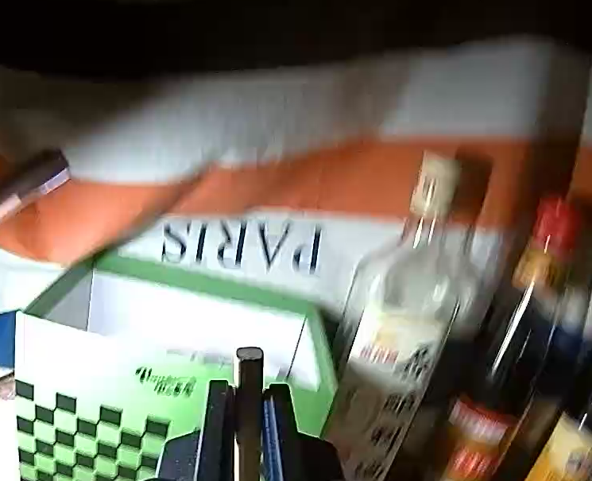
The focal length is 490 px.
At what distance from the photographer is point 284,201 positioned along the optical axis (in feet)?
1.225

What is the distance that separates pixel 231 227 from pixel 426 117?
0.171 m

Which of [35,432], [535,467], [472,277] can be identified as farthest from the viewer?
[535,467]

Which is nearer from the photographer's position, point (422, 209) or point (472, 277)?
point (422, 209)

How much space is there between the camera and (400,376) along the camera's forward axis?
305 millimetres

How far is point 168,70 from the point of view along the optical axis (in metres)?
0.256

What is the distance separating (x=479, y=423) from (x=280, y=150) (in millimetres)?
240

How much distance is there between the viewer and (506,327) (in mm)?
325

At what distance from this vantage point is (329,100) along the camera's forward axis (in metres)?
0.307

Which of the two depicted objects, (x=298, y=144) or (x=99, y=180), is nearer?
(x=99, y=180)

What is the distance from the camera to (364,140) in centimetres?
36.0

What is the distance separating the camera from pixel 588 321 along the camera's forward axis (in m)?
0.336

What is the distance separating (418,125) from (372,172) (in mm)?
51

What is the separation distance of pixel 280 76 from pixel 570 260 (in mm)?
233

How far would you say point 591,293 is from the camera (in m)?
0.333

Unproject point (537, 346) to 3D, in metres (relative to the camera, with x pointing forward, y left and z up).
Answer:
(0.319, -0.177, -0.073)

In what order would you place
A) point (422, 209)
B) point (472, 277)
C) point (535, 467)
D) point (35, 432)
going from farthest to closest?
point (535, 467), point (472, 277), point (422, 209), point (35, 432)

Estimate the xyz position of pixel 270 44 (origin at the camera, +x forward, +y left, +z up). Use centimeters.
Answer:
(25.8, 1.2, 10.9)

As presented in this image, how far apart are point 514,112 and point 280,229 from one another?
0.642 ft

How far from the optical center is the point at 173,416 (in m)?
0.241

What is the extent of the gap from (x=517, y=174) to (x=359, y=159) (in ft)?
0.391

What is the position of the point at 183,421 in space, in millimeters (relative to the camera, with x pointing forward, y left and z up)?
(243, 59, -97)

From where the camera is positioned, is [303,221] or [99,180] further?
[303,221]
